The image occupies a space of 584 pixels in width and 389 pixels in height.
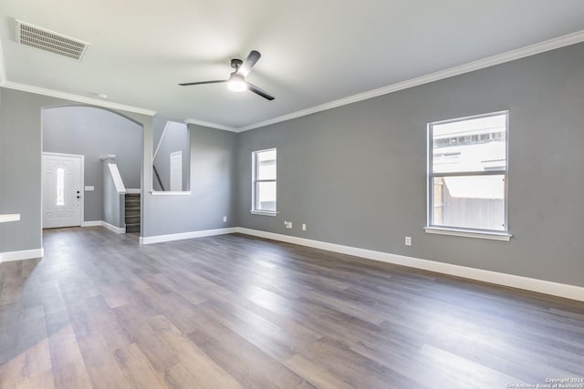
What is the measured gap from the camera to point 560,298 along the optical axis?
263 cm

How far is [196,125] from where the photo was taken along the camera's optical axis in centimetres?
591

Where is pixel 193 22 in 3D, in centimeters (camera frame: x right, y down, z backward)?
(-92, -161, -242)

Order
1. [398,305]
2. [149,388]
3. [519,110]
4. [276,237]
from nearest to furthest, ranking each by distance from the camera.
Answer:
[149,388]
[398,305]
[519,110]
[276,237]

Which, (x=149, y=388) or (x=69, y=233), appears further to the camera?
(x=69, y=233)

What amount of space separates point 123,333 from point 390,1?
340 cm

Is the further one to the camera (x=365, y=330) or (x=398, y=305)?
(x=398, y=305)

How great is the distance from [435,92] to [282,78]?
210 centimetres

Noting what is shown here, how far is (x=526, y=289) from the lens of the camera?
2855 millimetres

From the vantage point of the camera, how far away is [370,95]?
4.13 metres

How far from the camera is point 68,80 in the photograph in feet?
12.0

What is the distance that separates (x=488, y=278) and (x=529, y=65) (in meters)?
2.46

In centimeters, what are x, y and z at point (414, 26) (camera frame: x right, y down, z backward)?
(118, -161, -249)

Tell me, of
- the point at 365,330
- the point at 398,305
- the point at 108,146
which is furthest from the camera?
the point at 108,146

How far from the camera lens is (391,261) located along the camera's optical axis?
3889 mm

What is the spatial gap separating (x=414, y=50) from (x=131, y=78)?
12.0 ft

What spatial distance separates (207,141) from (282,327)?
5020 mm

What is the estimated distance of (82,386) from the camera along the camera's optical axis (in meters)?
1.43

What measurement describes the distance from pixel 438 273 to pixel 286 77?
3332 mm

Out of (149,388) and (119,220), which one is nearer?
(149,388)

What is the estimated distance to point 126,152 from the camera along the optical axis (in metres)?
8.63

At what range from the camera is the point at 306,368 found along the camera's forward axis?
159cm

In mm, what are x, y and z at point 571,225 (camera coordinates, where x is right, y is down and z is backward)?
(2851, 316, -2645)
